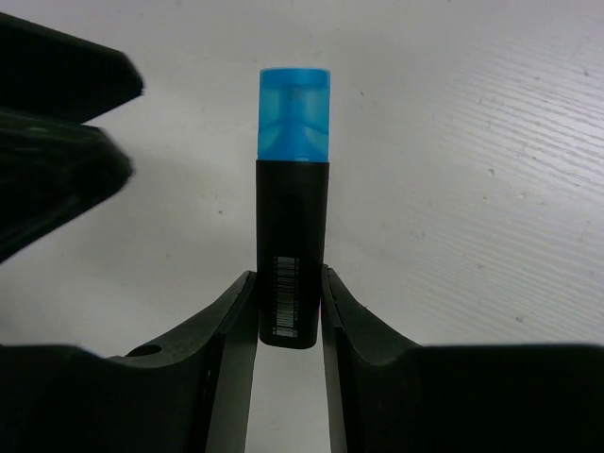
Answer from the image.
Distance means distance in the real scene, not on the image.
Q1. Length of the straight line joining pixel x=136, y=18 and pixel x=340, y=347? Tell me briefly.
A1. The distance is about 12.0in.

Q2. For this image, determine the depth of pixel x=220, y=250. Tell me briefly.
A2. I'd say 10.4in.

Q3. What depth would a depth sensor at the camera report for pixel x=394, y=166? Tell me briefly.
A3. Somewhere near 8.7in.

Q4. Estimate the extra distance from the camera to pixel x=256, y=314 compared with pixel x=340, y=347. Tell me briefly.
A4. My estimate is 2.1in.

Q5. How far is pixel x=136, y=18 from where the picture was taken? Tell me briefly.
A5. Around 11.0in.

Q6. Report the depth value at pixel x=153, y=172. Tell me briefly.
A6. It's about 11.0in away.

Q7. please estimate depth for pixel x=336, y=366
Tell me briefly.
A7. 2.8in.

